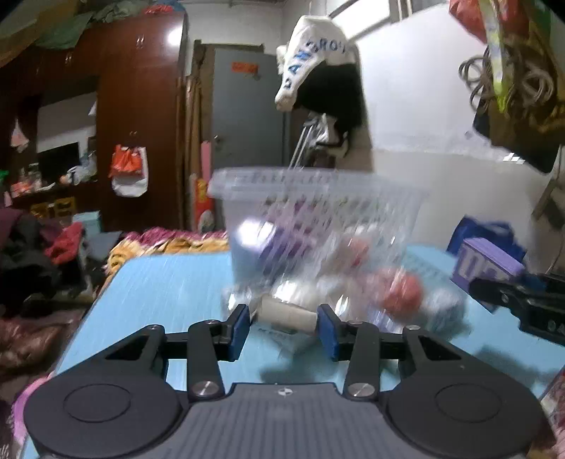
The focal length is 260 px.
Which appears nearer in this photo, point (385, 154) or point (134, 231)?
point (385, 154)

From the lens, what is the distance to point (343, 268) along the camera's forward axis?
28.7 centimetres

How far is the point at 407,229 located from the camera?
0.33 m

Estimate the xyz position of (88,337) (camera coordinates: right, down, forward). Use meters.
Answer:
(-0.193, 0.086, 0.199)

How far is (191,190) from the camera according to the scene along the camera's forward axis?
241.5 centimetres

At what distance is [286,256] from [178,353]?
21.0cm

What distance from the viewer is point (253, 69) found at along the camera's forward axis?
227.2 cm

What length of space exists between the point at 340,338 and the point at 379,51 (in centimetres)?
148.8

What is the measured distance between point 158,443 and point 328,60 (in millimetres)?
1559

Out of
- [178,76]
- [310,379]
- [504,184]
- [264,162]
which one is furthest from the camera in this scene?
[264,162]

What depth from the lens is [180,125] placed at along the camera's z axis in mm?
2132

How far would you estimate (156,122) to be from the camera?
75.98 inches

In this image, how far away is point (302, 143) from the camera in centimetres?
189.7

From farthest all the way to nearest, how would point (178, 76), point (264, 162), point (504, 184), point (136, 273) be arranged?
point (264, 162), point (178, 76), point (504, 184), point (136, 273)

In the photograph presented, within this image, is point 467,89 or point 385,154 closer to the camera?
point 467,89

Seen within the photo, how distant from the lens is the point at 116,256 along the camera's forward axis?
3.382 feet

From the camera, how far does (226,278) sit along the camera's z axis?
1.105 feet

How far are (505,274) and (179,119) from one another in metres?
2.55

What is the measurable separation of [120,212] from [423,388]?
2575 mm

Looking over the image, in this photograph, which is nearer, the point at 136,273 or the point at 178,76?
the point at 136,273

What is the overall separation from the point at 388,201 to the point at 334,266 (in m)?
0.10

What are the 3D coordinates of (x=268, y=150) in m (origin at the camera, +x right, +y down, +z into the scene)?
(-0.145, -1.077, 2.689)

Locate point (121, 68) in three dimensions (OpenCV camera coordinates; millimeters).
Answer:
(-1459, -1650, 1611)
